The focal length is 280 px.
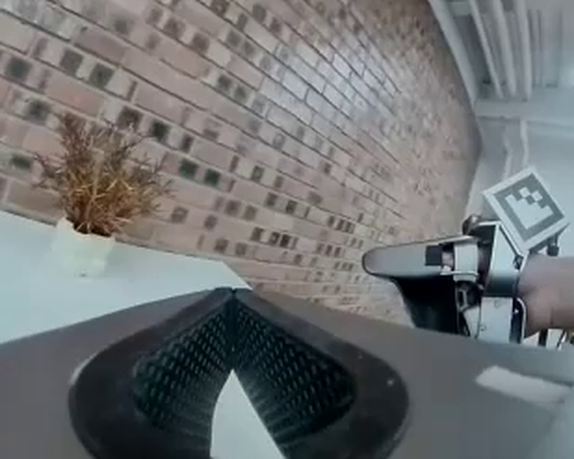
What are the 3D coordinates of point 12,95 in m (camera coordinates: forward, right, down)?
(0.329, -0.518, -0.230)

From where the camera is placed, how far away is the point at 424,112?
153.1 cm

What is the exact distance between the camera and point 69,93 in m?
0.406

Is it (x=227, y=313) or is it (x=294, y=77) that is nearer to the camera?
(x=227, y=313)

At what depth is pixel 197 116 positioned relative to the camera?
62.4 centimetres

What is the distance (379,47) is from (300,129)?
60.8 cm

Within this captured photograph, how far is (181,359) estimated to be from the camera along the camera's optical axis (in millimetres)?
82

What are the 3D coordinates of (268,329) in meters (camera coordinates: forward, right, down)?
(0.095, -0.005, 0.034)

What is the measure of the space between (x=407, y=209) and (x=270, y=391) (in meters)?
1.793

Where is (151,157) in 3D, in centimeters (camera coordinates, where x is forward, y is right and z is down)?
(58.4, -31.4, -16.1)

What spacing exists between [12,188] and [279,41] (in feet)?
2.604

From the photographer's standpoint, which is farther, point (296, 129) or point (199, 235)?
point (296, 129)

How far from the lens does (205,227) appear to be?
2.515ft

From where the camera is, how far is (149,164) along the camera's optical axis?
58.7 cm

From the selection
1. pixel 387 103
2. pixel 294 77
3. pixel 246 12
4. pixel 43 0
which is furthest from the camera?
pixel 387 103

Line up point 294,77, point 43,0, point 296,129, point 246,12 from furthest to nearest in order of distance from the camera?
point 296,129, point 294,77, point 246,12, point 43,0

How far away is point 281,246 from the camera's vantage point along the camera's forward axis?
101.8 centimetres

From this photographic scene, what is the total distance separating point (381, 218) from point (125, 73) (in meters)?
1.358

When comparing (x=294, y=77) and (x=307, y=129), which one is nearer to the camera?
(x=294, y=77)

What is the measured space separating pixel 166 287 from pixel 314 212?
2.188 ft

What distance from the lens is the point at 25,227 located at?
406mm

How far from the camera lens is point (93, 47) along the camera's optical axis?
397 mm

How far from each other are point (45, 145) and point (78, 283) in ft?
0.971
